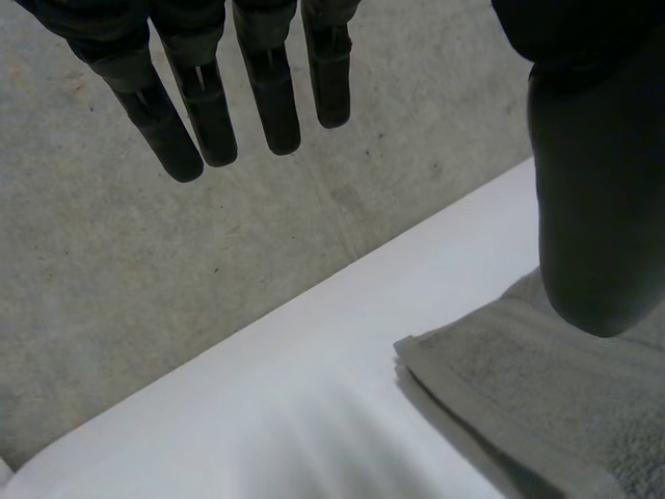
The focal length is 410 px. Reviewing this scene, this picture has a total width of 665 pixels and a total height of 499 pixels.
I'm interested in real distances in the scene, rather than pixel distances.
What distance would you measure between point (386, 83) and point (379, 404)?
22.06 inches

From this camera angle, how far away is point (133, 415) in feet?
1.68

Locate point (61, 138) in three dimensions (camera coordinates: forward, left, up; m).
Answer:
(0.540, 0.363, 0.153)

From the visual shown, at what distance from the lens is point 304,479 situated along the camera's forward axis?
27.0 cm

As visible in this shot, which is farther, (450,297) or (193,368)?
(193,368)

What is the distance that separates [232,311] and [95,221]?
231mm

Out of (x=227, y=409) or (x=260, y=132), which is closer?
(x=227, y=409)

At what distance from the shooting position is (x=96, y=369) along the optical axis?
0.58 m

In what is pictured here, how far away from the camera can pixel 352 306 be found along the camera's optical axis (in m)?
0.53

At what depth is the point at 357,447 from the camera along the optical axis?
0.28 meters

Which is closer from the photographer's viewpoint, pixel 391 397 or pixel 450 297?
pixel 391 397

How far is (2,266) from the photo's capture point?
1.734 ft

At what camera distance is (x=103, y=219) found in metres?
0.56

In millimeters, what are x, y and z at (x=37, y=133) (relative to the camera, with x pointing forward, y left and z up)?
(530, 388, 157)

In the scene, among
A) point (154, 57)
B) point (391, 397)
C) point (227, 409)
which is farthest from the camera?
point (154, 57)

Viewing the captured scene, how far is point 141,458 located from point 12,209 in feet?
1.22

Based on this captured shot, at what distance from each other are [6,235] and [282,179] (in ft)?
1.24

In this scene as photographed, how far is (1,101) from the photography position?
1.689 ft

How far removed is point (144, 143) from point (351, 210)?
13.03 inches

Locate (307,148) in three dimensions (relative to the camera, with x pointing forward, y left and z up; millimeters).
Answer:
(657, 43, 169)

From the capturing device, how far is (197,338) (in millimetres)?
620

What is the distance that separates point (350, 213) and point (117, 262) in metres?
0.36

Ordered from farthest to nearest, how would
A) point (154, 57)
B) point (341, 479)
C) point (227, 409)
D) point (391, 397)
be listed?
point (154, 57), point (227, 409), point (391, 397), point (341, 479)
